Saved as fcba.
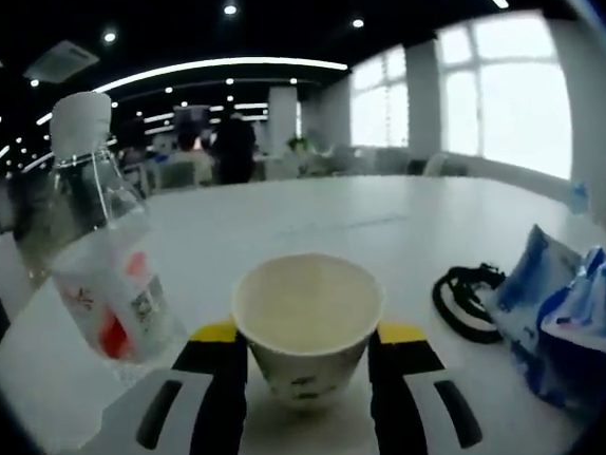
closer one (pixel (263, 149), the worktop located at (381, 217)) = worktop located at (381, 217)
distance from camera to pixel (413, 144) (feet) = 9.2
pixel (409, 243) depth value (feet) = 1.1
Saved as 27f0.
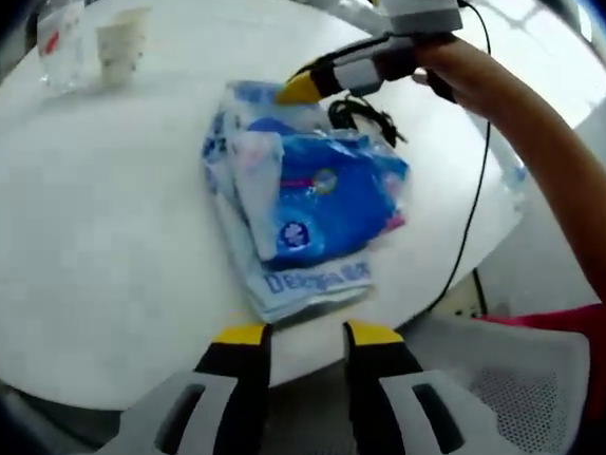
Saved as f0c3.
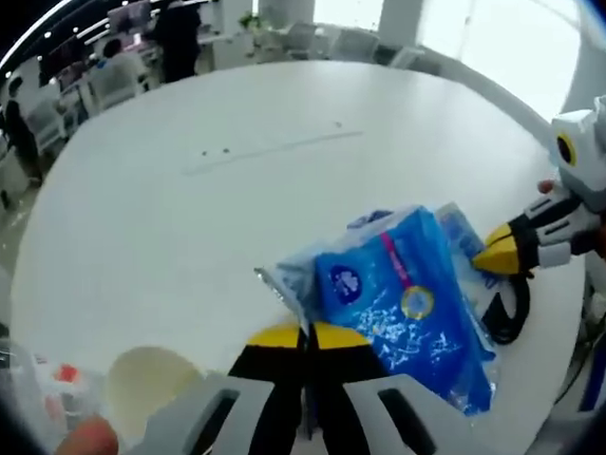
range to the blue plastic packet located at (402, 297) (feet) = 0.4
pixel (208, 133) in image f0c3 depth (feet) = 1.1
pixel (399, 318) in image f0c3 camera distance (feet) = 0.4
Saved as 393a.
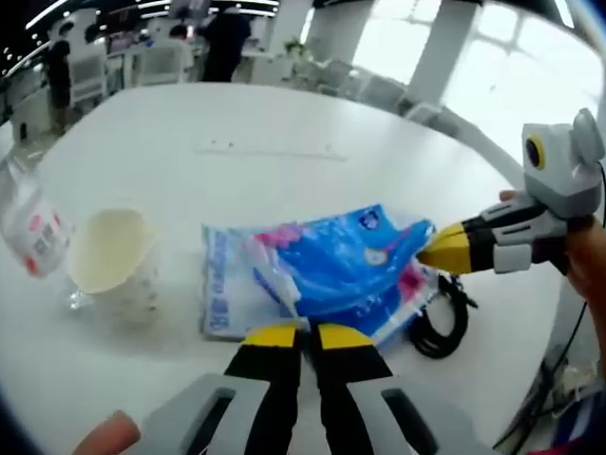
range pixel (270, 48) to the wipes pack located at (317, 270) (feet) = 17.7
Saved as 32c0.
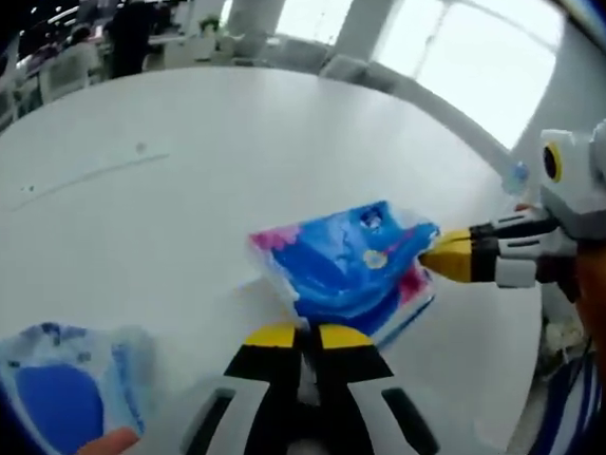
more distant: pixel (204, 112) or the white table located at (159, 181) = pixel (204, 112)
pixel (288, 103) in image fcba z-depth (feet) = 16.8
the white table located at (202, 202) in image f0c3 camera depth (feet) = 0.8
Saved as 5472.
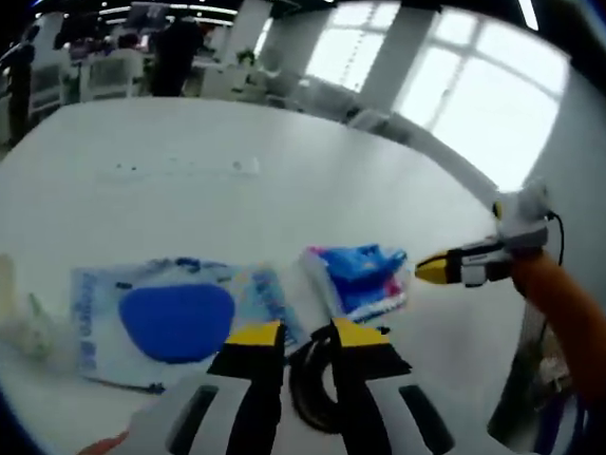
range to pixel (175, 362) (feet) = 0.4
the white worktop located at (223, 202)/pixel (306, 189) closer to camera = white worktop located at (223, 202)
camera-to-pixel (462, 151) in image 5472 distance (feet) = 5.6
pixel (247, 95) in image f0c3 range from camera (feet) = 1.4
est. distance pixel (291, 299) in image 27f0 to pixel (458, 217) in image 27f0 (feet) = 1.1
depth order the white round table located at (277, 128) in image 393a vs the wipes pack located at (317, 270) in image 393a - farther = white round table
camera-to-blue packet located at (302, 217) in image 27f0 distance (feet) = 0.5
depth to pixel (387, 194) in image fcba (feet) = 2.1
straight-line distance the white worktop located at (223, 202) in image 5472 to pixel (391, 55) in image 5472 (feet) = 10.2
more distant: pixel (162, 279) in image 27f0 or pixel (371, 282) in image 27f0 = pixel (371, 282) in image 27f0
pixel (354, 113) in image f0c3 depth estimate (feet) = 1.3
